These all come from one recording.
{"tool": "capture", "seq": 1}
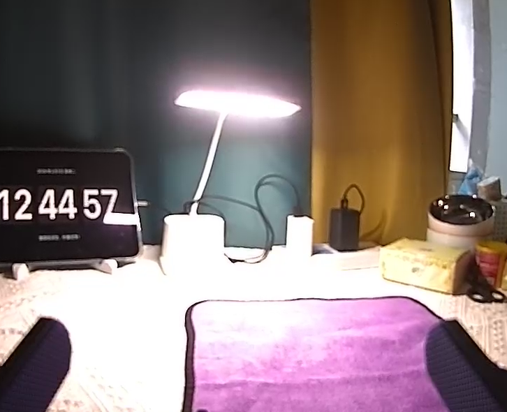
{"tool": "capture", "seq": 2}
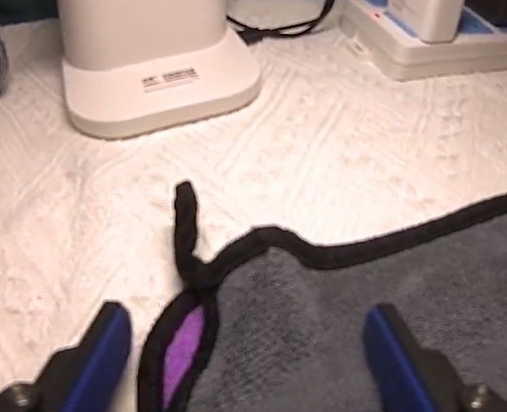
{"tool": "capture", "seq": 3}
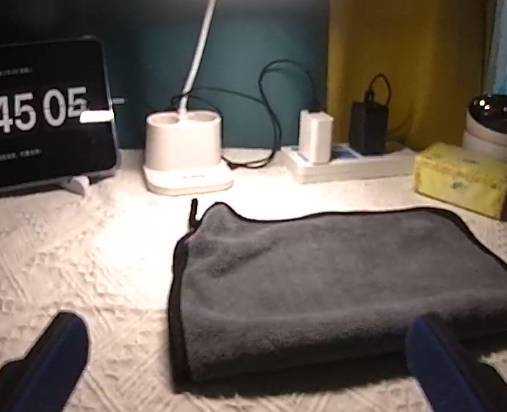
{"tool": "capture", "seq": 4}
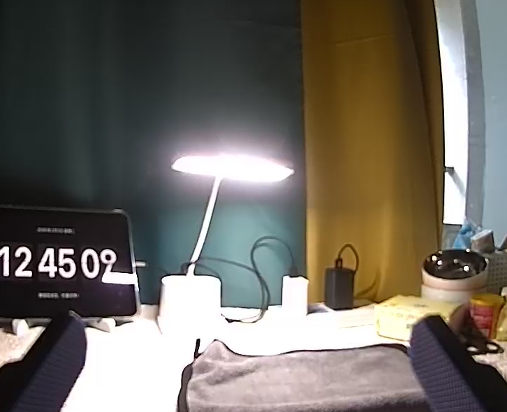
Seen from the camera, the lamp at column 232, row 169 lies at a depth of 56.1 cm.
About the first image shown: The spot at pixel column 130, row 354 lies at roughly 37.8 cm from the camera.
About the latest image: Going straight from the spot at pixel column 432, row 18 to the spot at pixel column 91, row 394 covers 80.5 cm.
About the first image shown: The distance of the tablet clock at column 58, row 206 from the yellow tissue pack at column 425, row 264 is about 54.5 cm.
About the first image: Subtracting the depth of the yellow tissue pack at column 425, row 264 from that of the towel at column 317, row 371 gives -21.7 cm.
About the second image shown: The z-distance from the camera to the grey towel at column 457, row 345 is 12.2 cm.
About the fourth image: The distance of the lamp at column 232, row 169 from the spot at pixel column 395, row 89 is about 34.5 cm.
